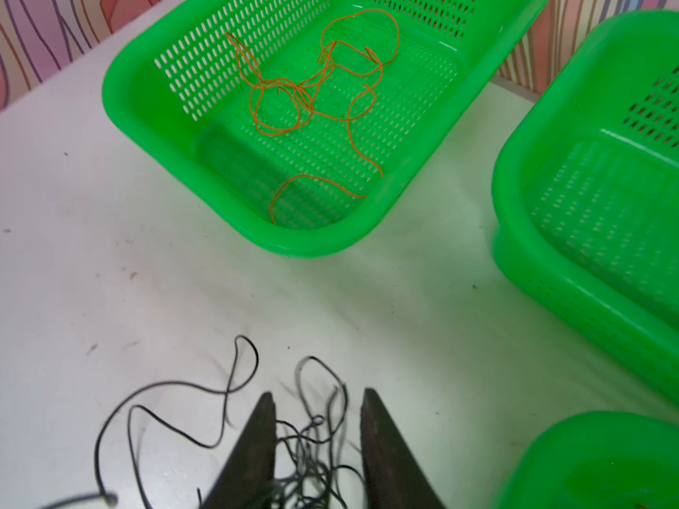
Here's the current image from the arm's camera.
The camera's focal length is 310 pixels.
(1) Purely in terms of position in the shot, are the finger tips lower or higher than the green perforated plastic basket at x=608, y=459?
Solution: The finger tips are higher in the shot.
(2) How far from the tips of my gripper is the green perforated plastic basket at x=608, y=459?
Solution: Looks like 15.6 centimetres.
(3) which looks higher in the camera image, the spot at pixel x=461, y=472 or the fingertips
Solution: The fingertips are higher in the camera image.
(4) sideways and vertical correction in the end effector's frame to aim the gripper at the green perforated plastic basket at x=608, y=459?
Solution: It's 13.9 centimetres to the right and 6.9 centimetres down in the gripper's frame.
